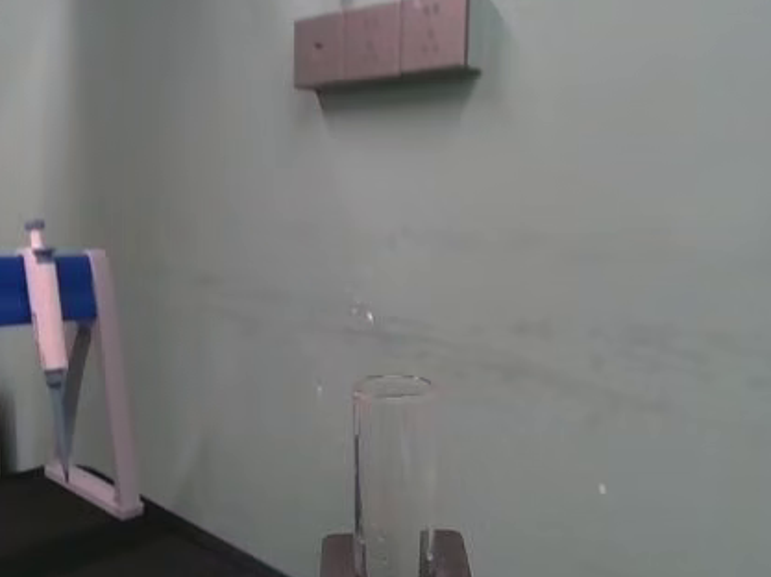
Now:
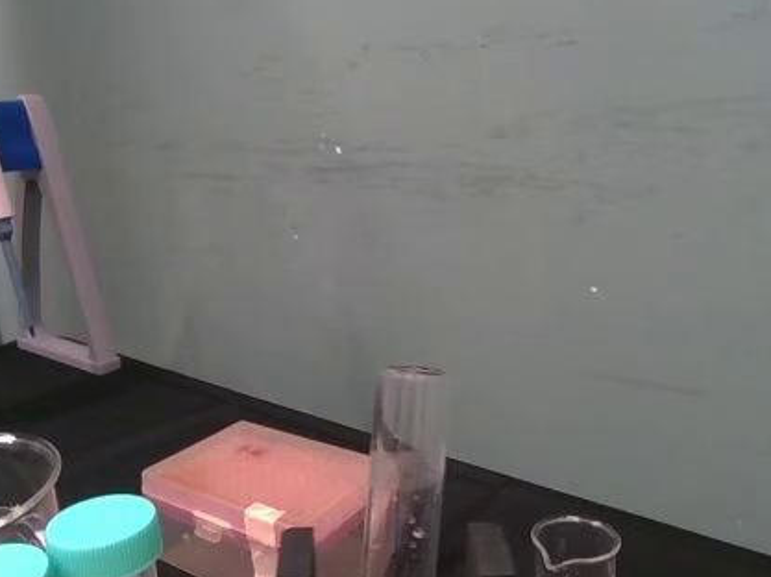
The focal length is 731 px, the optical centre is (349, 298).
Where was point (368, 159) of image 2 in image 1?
[397, 330]
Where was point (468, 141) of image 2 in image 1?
[493, 330]
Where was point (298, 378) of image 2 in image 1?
[306, 523]
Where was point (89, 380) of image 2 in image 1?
[112, 525]
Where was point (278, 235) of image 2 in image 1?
[303, 385]
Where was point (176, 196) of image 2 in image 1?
[209, 331]
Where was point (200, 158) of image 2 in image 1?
[237, 299]
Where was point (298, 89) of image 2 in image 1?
[338, 255]
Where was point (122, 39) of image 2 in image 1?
[178, 180]
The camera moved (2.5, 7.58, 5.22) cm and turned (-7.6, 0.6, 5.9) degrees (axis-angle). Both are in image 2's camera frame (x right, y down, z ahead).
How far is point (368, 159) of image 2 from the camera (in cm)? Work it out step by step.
In image 1: (397, 330)
Lens distortion: small
Without the rotation = (397, 330) rotated by (7.6, -0.6, -5.9) degrees = (388, 228)
Parallax in y = 228 - 159 = 69 px
Pixels from centre = 228 - 298 = -70 px
Depth = (focal length * move down - pixels from centre * move ahead) / parallax = (731 * 7.58 - (-70) * 5.22) / 69 = (5540.98 - (-365.4)) / 69 = 5906.38 / 69 = 85.6 cm
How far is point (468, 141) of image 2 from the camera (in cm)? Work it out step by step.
In image 1: (493, 330)
Lens distortion: small
Without the rotation = (493, 330) rotated by (7.6, -0.6, -5.9) degrees = (483, 218)
Parallax in y = 218 - 141 = 77 px
Pixels from centre = 218 - 298 = -80 px
Depth = (focal length * move down - pixels from centre * move ahead) / parallax = (731 * 7.58 - (-80) * 5.22) / 77 = (5540.98 - (-417.6)) / 77 = 5958.58 / 77 = 77.4 cm
